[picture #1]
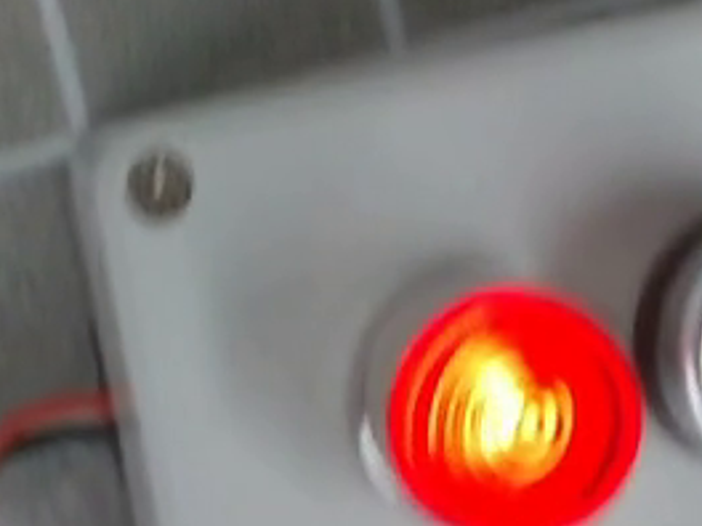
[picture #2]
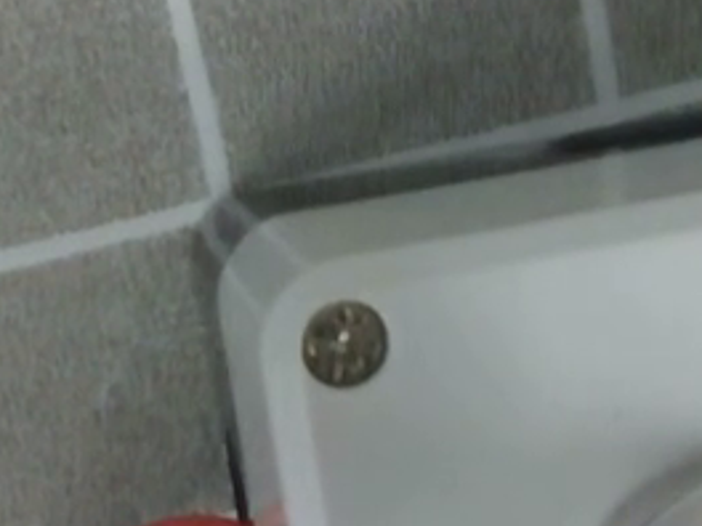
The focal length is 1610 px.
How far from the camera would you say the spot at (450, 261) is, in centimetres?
12.8

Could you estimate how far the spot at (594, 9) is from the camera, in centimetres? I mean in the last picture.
19.6

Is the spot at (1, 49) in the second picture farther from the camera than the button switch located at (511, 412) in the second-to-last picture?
yes

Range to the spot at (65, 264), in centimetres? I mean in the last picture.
18.8

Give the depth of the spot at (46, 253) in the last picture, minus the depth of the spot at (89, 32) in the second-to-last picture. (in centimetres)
-4.2

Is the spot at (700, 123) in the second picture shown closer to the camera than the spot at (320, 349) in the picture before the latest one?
no

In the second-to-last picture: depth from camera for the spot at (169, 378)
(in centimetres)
16.8

